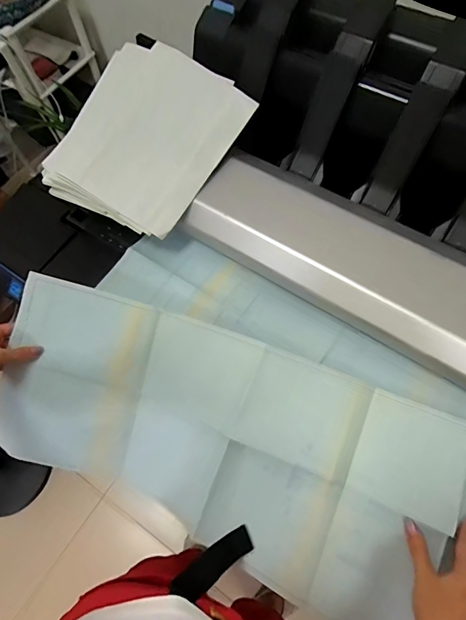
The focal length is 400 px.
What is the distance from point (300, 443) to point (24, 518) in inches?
49.99

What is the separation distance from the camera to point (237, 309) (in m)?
0.650

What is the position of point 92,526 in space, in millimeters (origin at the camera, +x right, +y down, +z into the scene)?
(-486, 748, 1367)

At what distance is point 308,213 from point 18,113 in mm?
1046

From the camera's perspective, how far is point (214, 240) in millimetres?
679

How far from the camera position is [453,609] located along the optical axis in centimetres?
41.9

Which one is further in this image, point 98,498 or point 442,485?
point 98,498

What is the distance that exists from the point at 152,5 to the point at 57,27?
332 millimetres

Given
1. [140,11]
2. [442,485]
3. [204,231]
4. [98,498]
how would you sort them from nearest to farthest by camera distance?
[442,485]
[204,231]
[140,11]
[98,498]

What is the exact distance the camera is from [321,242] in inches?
29.76

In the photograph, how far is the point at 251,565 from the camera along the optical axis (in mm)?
540

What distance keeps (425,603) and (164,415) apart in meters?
0.404

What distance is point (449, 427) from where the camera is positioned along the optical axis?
0.526m

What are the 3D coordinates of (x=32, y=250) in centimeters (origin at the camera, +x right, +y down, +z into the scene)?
(-58.2, -17.2, 115.0)

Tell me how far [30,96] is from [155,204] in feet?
2.772

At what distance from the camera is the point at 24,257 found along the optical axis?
1.140 metres

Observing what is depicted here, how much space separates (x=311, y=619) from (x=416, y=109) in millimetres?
1329

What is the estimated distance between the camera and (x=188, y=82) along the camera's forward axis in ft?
2.278

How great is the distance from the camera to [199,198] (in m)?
0.681

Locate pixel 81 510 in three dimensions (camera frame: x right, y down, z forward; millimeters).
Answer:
(-529, 698, 1380)

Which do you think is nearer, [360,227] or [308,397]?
[308,397]

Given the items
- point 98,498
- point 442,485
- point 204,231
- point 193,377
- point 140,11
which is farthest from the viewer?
point 98,498

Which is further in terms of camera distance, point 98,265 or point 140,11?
point 140,11
